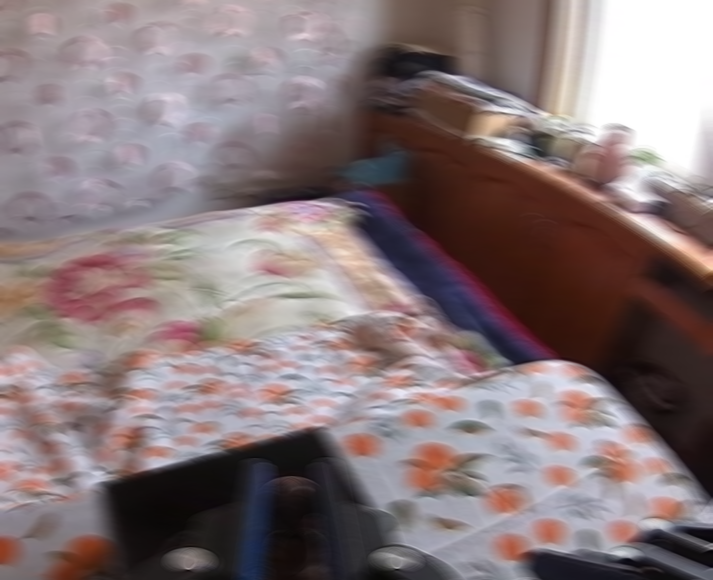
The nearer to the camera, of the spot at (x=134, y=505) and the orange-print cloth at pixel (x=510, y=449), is the spot at (x=134, y=505).
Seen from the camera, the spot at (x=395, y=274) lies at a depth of 1.1 meters.
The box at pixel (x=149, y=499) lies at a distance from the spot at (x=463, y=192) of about 1.7 meters.
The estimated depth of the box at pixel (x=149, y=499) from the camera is 0.2 meters.
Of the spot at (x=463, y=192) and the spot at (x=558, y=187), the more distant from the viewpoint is the spot at (x=463, y=192).
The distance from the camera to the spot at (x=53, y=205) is 1.6 meters.
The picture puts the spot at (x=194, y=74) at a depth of 1.6 meters.
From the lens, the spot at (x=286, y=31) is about 1.7 meters away.
